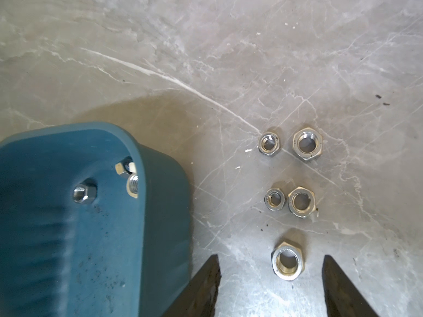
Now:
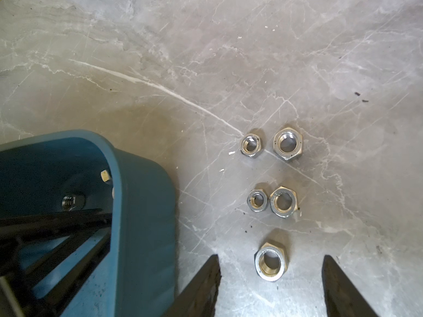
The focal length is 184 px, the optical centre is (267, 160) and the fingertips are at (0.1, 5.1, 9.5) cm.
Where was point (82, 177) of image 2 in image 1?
[94, 169]
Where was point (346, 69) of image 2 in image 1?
[368, 71]
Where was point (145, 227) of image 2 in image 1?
[165, 222]
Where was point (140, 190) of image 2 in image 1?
[161, 185]
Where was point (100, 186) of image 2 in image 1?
[113, 179]
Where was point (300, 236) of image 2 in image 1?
[317, 237]
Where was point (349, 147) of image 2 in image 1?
[369, 149]
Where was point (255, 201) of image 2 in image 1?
[271, 200]
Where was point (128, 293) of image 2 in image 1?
[150, 289]
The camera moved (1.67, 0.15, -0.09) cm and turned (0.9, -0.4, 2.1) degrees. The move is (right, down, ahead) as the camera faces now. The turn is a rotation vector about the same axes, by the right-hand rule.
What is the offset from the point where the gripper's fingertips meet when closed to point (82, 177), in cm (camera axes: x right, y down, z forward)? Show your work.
Same point in image 1: (94, 169)
Lens distortion: small
Without the rotation = (94, 169) rotated by (-0.9, 0.4, -2.1) degrees = (97, 178)
Disparity in x = 97 - 82 = 15 px
Pixels from centre = 97 - 267 = -170 px
Depth = (focal length · move right - pixels from centre · move ahead) / disparity = (184 · 1.67 - (-170) · (-0.09)) / 15 = (307.28 - 15.3) / 15 = 291.98 / 15 = 19.5 cm
Right of the camera = (x - centre x) · depth / focal length = (82 - 267) · 19.5 / 184 = -19.6 cm
Down from the camera = (y - centre y) · depth / focal length = (177 - 160) · 19.5 / 184 = 1.8 cm
From the fingertips = (right, down, depth) - fingertips = (-19.6, 1.8, 19.5) - (0.1, 5.1, 9.5) = (-19.7, -3.3, 10.0) cm
Between the fingers? no
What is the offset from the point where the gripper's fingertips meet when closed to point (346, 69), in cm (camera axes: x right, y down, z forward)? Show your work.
Same point in image 1: (368, 71)
Lens distortion: small
Without the rotation = (368, 71) rotated by (-0.9, 0.4, -2.1) degrees = (366, 71)
Disparity in x = 366 - 346 = 20 px
Pixels from centre = 366 - 267 = 99 px
Depth = (focal length · move right - pixels from centre · move ahead) / disparity = (184 · 1.67 - 99 · (-0.09)) / 20 = (307.28 - (-8.91)) / 20 = 316.19 / 20 = 15.8 cm
Right of the camera ≈ 6.8 cm
Down from the camera ≈ -7.2 cm
From the fingertips = (right, down, depth) - fingertips = (6.8, -7.2, 15.8) - (0.1, 5.1, 9.5) = (6.7, -12.3, 6.3) cm
Between the fingers? no
